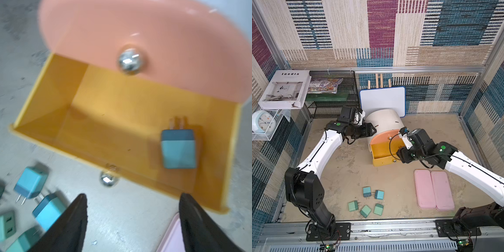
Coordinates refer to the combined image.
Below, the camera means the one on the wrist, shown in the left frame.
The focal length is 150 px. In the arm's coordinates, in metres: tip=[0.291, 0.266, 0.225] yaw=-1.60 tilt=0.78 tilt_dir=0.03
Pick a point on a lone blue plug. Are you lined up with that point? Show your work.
Lone blue plug: pixel (178, 150)
Spot straight below the gripper: (140, 182)
Gap right in the image ~ 0.050 m
Gap up in the image ~ 0.041 m
Image right, in the arm's axes = (cos(yaw), sin(yaw)) = (cos(-1.60), sin(-1.60)) = (-0.029, -1.000)
Image up, in the arm's axes = (-sin(yaw), cos(yaw)) = (1.000, -0.029)
Move = gap right * image right + gap up * image up = 0.050 * (-0.029, -1.000) + 0.041 * (1.000, -0.029) = (0.040, -0.051) m
New position = tip + move = (0.291, 0.266) + (0.040, -0.051) = (0.331, 0.215) m
Distance to move = sqrt(0.040**2 + (-0.051)**2) = 0.065 m
Lined up (within 0.02 m)? 0.065 >= 0.02, so no
